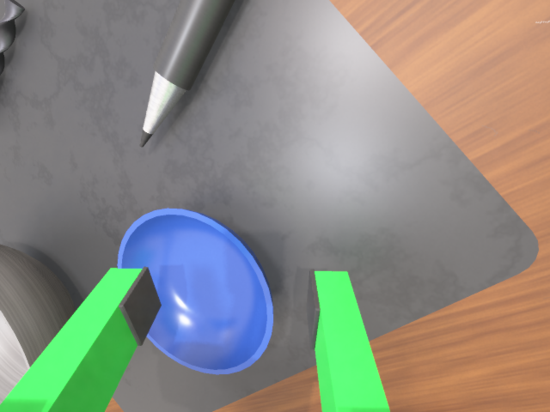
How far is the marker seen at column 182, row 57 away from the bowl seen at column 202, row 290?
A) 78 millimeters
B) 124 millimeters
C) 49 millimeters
B
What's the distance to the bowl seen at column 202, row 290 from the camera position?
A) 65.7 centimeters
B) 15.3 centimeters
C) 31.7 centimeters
B
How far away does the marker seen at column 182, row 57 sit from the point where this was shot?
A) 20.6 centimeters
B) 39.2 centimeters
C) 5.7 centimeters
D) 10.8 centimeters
D
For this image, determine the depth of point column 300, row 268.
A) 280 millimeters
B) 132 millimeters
B
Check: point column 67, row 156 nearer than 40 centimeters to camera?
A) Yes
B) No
A
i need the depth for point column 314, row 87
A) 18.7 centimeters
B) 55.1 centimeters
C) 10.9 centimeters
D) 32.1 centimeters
C
